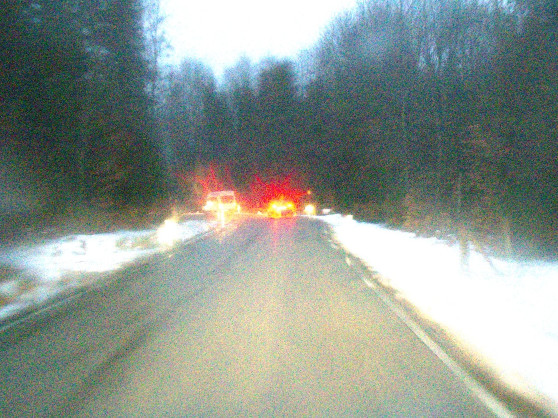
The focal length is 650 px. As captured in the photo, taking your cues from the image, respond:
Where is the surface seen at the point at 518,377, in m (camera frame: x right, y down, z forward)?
(2.16, 1.45, 5.79)

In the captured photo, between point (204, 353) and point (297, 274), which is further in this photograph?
point (297, 274)

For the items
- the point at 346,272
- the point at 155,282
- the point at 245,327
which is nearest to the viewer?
the point at 245,327

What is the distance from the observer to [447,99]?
27.8 m

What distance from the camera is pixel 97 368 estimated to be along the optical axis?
6.13m

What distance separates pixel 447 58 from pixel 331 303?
20.5 metres

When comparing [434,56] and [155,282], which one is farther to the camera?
[434,56]

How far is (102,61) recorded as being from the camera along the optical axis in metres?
26.6

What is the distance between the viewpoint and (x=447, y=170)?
33.0 m

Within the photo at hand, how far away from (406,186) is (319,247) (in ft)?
42.1

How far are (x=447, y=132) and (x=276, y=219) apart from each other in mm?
22516

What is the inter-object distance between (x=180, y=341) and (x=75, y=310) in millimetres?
3347

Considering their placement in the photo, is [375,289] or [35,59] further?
[35,59]

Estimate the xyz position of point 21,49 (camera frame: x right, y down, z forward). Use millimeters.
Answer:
(-13300, -7850, 33546)

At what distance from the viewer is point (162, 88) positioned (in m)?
27.9

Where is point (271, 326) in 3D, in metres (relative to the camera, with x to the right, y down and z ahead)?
(-0.08, 1.35, 7.75)

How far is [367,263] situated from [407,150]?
57.2 ft

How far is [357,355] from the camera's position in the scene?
635 centimetres

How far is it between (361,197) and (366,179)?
5.47 meters

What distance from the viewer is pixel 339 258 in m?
17.3

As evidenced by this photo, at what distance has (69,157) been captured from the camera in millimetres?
30976

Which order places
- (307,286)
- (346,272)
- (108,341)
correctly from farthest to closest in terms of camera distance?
(346,272)
(307,286)
(108,341)

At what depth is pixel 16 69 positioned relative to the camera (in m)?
31.4
